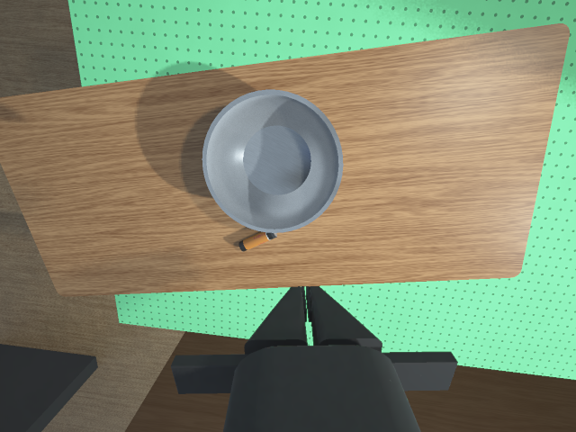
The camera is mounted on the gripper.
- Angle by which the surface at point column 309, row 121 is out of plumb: 33°
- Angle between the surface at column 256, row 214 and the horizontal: 64°
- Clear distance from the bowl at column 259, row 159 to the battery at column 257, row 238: 1 inch
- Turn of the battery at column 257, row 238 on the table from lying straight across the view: 27°
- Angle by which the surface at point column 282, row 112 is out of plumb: 38°
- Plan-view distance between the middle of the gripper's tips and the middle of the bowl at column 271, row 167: 3 inches
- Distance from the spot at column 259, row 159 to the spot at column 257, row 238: 4 inches
